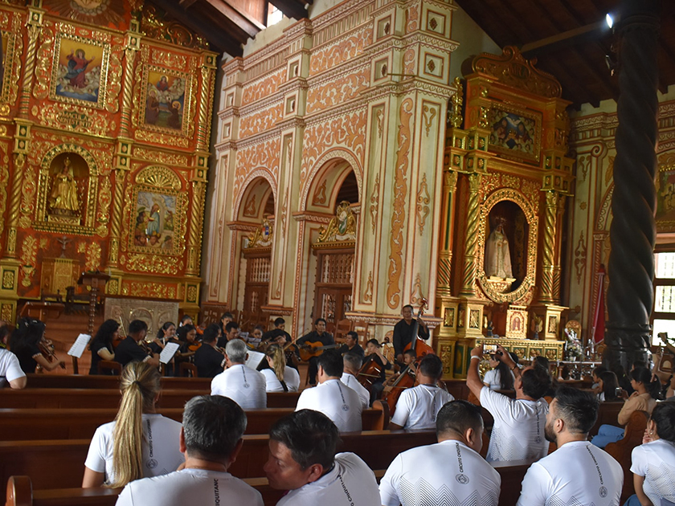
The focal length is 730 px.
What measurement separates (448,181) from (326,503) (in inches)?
462

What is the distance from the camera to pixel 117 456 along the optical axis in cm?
312

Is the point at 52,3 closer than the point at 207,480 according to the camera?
No

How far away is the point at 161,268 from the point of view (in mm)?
19151

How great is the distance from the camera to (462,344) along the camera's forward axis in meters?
13.6

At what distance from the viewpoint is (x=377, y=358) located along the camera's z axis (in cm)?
963

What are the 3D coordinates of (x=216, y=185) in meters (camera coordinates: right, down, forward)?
(-3.20, -1.78, 19.44)

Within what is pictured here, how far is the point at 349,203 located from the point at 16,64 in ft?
29.2

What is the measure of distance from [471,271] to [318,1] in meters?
6.98

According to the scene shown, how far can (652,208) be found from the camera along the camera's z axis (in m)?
8.80

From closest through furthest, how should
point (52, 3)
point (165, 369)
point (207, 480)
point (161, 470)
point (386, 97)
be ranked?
point (207, 480)
point (161, 470)
point (165, 369)
point (386, 97)
point (52, 3)

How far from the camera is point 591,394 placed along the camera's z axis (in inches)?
140

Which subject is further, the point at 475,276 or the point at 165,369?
the point at 475,276

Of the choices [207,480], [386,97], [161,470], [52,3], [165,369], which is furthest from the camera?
[52,3]

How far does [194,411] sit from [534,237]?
13.4 meters

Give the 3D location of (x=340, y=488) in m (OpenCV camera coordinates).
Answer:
(0.01, 0.81, 2.50)

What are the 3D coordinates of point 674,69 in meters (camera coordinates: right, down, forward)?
(6.25, -3.40, 13.52)

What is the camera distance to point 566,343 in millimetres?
14281

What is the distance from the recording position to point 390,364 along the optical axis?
10.6 meters

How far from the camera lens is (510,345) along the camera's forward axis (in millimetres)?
13769

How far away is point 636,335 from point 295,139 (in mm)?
9571

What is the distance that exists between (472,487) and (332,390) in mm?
1931

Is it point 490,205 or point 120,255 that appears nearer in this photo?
point 490,205
